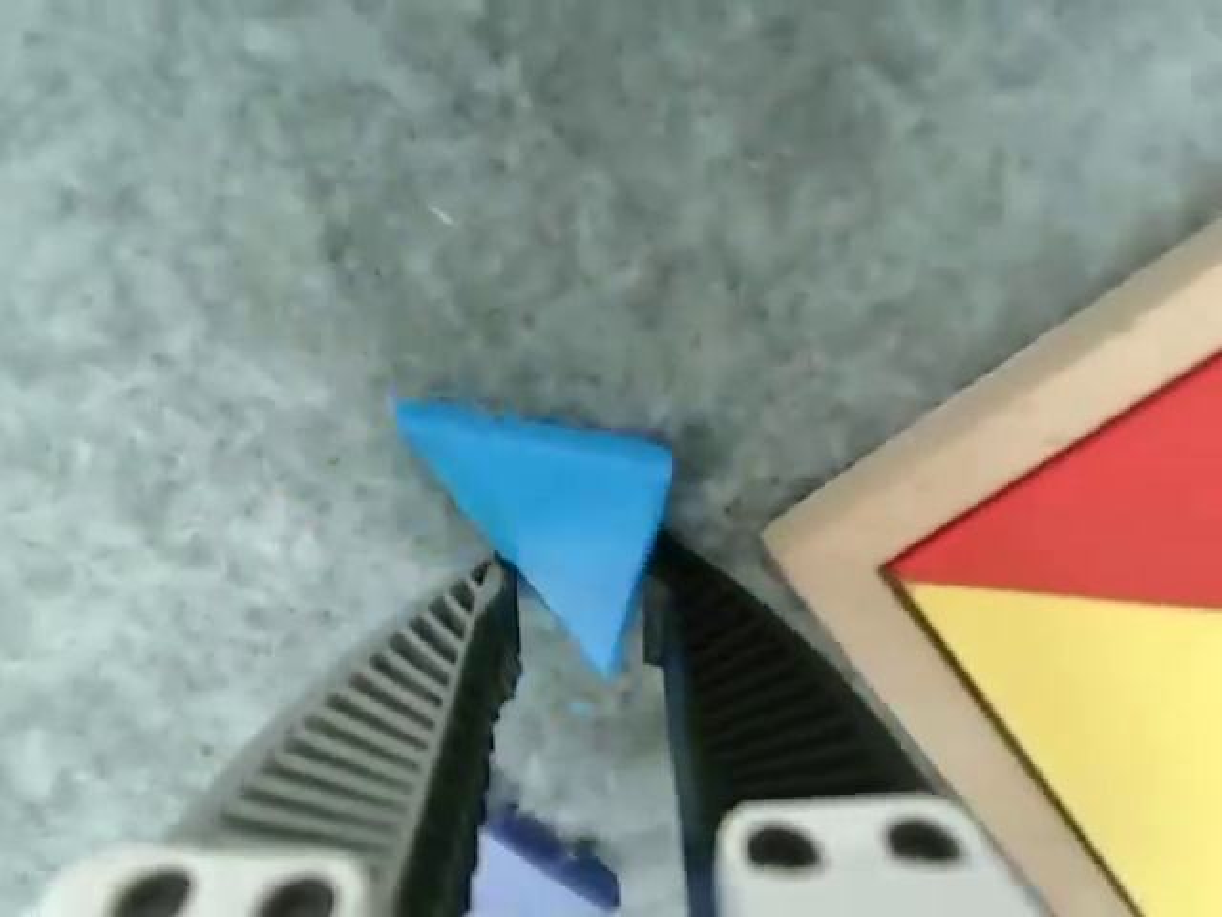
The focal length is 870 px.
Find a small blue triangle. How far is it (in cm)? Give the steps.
Pixel: (566, 501)
Opposite edges: (495, 549), (627, 436)
Apparent size = sqrt((627 - 495)^2 + (549 - 436)^2) = 174 px
Physical size: about 2.2 cm
Depth = focal length * physical size / apparent size = 870 * 2.2 / 174 = 11.0 cm
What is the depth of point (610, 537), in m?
0.107
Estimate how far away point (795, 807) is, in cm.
7.5
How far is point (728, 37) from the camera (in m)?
0.096
